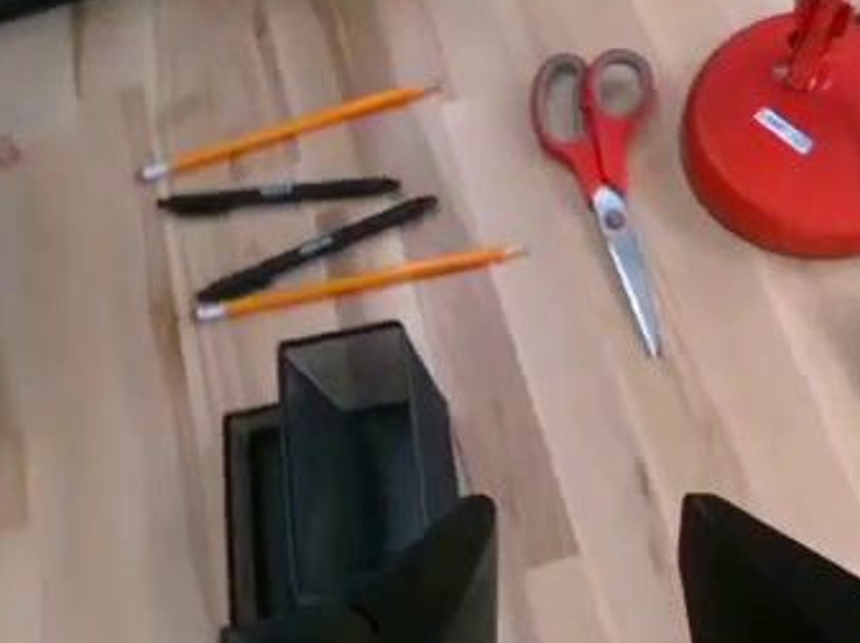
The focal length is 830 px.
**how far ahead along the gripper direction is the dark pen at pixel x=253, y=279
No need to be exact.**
0.36 meters.

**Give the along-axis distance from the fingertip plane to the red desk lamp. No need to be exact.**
0.37 meters.

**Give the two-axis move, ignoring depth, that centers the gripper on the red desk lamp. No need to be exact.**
Right: 0.14 meters, then up: 0.05 meters.

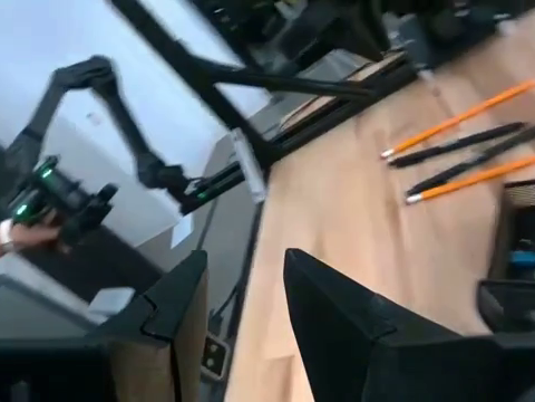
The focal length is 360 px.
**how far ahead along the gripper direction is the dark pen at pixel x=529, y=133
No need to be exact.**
0.26 meters.

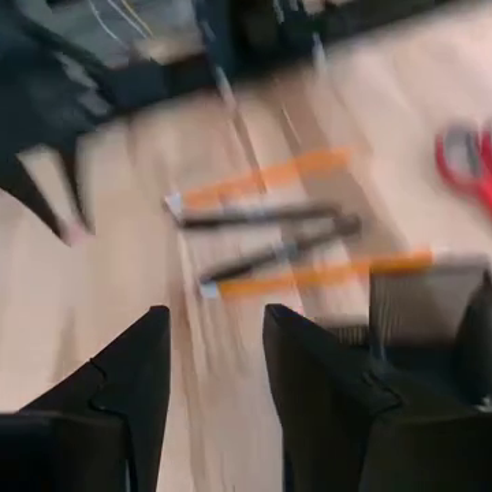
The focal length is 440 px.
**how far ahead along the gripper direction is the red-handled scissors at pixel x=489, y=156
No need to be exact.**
0.25 meters.

